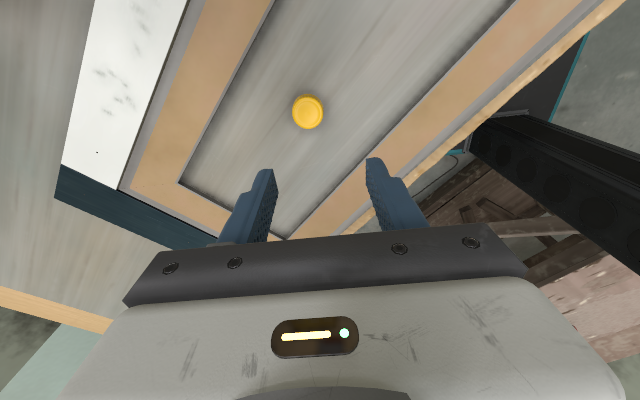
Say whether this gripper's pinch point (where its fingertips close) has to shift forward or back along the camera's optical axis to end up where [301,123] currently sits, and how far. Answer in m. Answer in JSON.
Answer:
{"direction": "forward", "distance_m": 0.070}

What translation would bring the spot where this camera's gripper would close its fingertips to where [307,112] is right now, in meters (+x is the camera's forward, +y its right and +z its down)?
(0.065, -0.012, -0.068)

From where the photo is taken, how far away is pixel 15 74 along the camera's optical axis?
218mm

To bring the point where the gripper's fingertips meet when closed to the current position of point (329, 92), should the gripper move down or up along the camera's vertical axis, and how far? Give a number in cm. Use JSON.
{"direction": "up", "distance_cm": 8.8}

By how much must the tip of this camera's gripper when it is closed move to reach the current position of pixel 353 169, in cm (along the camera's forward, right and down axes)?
(10.5, 3.8, -1.8)

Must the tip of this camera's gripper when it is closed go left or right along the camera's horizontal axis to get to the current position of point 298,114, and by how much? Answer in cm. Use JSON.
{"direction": "left", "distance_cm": 2.1}

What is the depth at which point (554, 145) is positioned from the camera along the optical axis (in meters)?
0.56

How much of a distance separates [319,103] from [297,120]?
2.7 cm

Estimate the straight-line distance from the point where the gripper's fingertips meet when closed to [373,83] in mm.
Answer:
125

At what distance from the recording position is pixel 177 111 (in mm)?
229

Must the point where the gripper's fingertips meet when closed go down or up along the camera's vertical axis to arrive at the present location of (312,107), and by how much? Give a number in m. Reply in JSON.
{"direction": "up", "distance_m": 0.072}

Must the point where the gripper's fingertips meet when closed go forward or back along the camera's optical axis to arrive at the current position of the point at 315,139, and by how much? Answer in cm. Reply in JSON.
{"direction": "forward", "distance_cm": 9.3}

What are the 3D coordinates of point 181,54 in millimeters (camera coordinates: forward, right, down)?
(203, -119, -125)

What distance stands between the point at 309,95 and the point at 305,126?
0.03 metres

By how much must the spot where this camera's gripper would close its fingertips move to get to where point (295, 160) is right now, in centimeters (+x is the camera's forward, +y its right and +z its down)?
(10.7, -2.8, -2.9)

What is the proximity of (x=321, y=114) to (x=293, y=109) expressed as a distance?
2.7 centimetres

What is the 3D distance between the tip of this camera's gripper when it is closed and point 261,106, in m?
0.12

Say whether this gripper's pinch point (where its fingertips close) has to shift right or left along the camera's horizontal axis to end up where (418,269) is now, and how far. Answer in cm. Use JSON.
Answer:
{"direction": "right", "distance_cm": 2.6}

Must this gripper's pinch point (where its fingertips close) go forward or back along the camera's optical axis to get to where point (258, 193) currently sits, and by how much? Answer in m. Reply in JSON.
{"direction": "back", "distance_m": 0.030}

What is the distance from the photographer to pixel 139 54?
20.0cm
